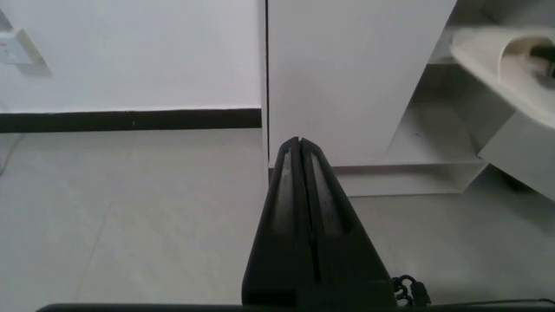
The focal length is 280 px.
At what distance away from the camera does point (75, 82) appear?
30.37 inches

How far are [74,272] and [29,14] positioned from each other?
23.85 inches

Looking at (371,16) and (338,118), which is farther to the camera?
(338,118)

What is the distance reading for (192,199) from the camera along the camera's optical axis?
0.753 m

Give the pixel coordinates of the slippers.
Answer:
(503, 56)

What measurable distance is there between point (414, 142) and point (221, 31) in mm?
557

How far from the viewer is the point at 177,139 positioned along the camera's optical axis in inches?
34.34

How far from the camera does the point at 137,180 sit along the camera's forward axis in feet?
2.573

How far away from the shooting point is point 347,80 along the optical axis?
479 mm

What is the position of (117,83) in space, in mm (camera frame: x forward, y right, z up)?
(780, -435, 213)

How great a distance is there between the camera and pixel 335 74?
47.1cm

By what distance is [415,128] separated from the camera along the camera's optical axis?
72.4cm

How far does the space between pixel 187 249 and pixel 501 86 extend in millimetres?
672

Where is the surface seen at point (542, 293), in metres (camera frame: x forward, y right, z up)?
(0.632, 0.623, -0.309)

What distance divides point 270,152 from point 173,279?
35.9 centimetres

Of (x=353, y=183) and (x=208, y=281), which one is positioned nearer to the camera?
(x=208, y=281)

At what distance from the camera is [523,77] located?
361mm

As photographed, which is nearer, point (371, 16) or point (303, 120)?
point (371, 16)
